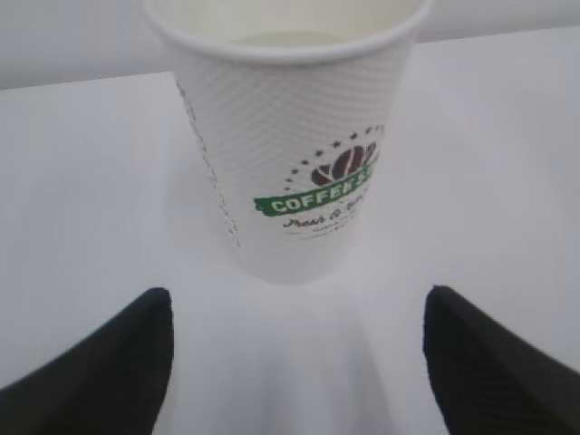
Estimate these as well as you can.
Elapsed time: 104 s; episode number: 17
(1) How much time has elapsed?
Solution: 104 s
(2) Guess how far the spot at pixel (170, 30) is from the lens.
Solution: 11.4 centimetres.
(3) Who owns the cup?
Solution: Can't tell from the photo.
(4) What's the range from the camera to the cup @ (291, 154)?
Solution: 13.3 centimetres.
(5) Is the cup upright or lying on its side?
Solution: The cup is standing upright.
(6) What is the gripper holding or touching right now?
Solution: Nothing.
